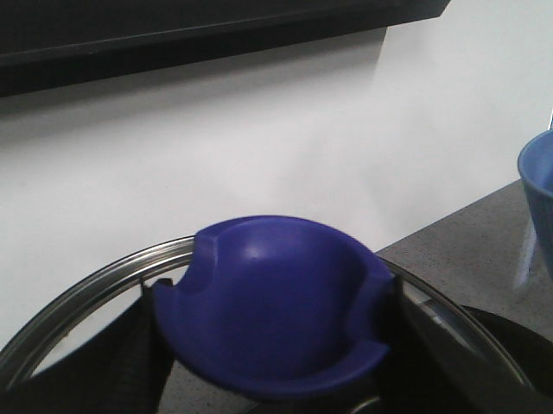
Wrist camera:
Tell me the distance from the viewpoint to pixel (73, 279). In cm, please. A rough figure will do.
35 centimetres.
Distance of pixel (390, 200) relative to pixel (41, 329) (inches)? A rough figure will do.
19 inches.
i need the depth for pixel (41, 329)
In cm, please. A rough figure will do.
14 centimetres.
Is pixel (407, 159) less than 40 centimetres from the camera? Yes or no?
No.
